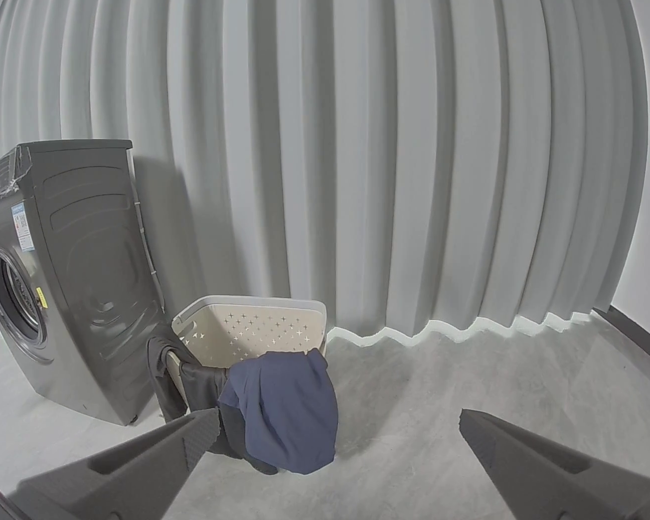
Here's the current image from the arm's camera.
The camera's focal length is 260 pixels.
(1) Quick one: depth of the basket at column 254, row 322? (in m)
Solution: 0.708 meters.
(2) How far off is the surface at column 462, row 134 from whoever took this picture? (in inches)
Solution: 32.1 inches.
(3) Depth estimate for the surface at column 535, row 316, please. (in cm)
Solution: 101.0 centimeters.
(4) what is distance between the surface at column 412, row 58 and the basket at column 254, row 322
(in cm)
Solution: 97.6 centimeters.
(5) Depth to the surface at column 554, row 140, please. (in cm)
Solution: 75.6 centimeters.
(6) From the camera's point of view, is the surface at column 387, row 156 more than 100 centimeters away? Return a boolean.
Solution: False
